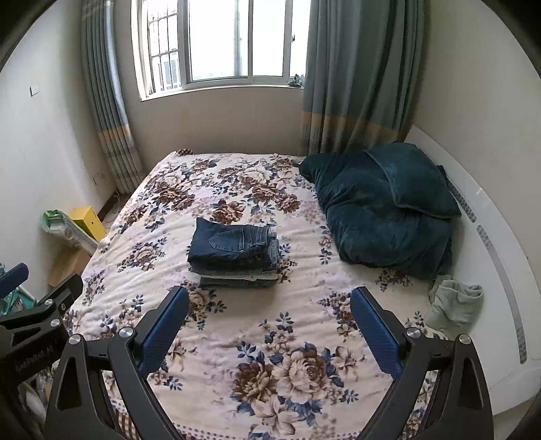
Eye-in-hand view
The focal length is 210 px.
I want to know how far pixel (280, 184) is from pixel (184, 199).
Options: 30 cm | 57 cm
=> 57 cm
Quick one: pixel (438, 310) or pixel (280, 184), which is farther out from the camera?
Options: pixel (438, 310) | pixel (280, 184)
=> pixel (280, 184)
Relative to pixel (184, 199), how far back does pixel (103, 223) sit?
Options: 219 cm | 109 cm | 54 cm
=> 54 cm
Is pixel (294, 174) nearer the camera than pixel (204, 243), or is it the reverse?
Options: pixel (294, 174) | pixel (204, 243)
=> pixel (204, 243)
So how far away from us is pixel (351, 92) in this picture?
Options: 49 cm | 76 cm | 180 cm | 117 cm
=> 117 cm
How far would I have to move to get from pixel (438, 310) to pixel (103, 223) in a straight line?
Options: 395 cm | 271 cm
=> 271 cm
